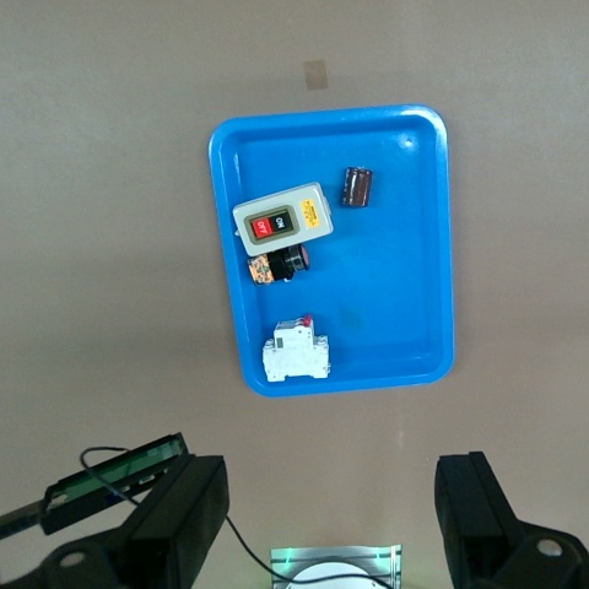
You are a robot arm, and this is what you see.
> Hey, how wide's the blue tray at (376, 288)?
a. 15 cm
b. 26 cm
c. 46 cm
b. 26 cm
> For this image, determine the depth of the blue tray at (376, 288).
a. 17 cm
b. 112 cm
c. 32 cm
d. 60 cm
d. 60 cm
